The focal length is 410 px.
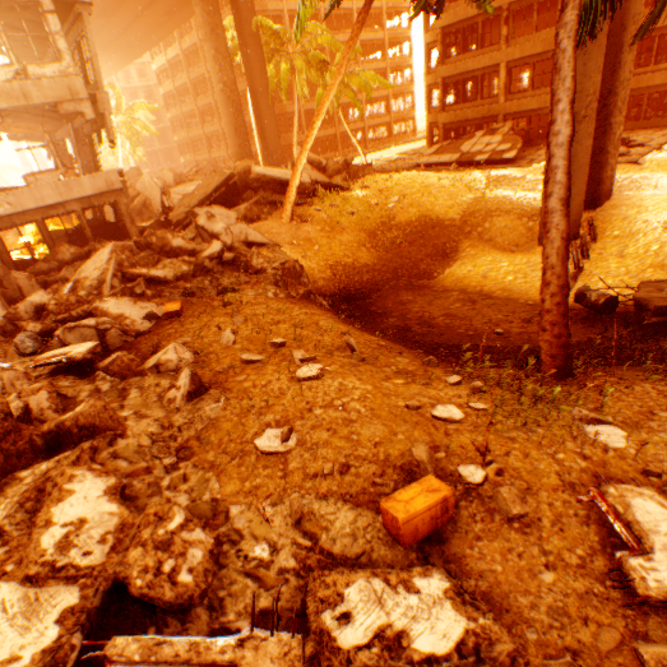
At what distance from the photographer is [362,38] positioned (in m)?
51.4

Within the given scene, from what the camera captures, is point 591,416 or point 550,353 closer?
point 591,416

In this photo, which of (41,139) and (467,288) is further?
(41,139)

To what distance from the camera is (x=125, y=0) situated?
34858 millimetres

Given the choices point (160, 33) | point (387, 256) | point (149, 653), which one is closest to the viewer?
point (149, 653)

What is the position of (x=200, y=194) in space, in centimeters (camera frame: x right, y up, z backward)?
(-600, 617, -1844)

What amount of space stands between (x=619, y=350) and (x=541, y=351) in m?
3.06

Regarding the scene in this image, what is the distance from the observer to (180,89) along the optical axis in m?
56.0

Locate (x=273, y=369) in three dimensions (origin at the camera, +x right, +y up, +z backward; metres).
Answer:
(-1.10, -0.66, -7.27)

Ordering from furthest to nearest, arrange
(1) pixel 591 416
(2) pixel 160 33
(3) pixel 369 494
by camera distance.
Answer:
(2) pixel 160 33, (1) pixel 591 416, (3) pixel 369 494

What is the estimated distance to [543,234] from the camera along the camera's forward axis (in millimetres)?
7153

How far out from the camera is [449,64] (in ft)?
104

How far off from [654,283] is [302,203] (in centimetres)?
1313

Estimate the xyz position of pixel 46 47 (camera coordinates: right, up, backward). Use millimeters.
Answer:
(-12686, 12518, -18152)

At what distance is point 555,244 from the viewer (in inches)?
276

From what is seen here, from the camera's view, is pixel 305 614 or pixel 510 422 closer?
pixel 305 614

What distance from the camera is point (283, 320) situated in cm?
957

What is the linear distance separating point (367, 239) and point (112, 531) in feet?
51.8

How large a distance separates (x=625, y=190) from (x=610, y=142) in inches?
116

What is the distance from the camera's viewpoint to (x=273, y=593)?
390cm

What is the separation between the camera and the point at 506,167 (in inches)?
1029

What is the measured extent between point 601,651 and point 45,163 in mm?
101622

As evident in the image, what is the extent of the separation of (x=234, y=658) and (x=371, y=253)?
16.0m
